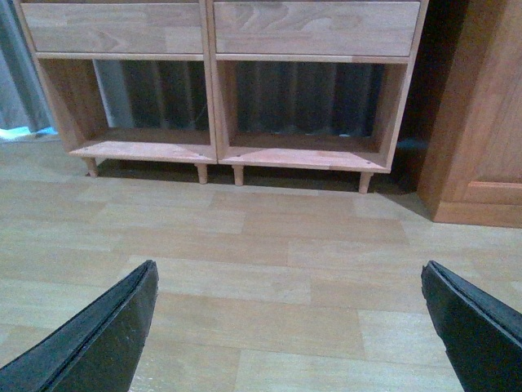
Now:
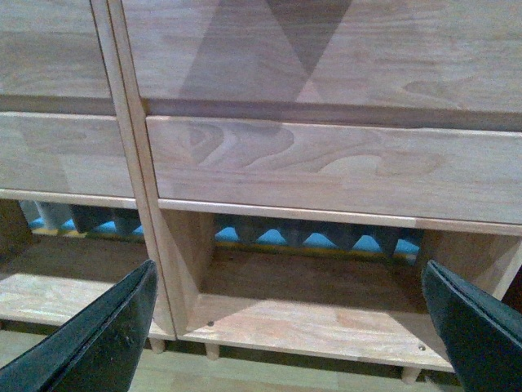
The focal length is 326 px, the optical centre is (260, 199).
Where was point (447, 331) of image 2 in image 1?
on the gripper
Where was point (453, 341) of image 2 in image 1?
on the gripper
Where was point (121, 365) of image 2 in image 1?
on the gripper
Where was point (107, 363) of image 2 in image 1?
on the gripper
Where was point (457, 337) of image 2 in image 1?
on the gripper
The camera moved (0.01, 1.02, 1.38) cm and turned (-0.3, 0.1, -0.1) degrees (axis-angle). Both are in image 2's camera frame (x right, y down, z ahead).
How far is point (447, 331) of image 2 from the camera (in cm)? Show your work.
Same point in image 1: it moves with the camera, so can't triangulate
Depth ≈ 8.9 cm
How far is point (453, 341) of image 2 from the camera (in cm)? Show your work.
Same point in image 1: it moves with the camera, so can't triangulate
Depth ≈ 8.7 cm
